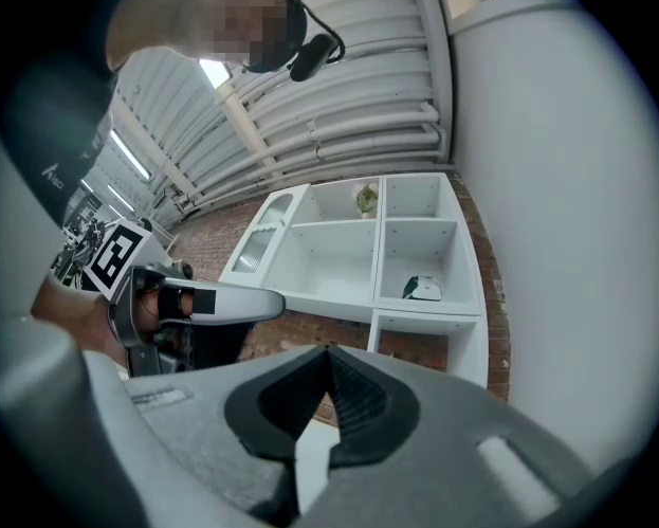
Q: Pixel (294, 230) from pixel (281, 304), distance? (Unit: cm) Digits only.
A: 66
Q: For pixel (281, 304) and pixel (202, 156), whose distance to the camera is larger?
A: pixel (202, 156)
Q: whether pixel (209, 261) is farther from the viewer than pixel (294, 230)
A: yes
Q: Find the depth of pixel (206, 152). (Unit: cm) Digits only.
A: 190
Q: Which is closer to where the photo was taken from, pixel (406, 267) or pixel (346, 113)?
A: pixel (406, 267)
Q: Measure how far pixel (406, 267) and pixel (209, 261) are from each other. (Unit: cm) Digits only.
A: 185
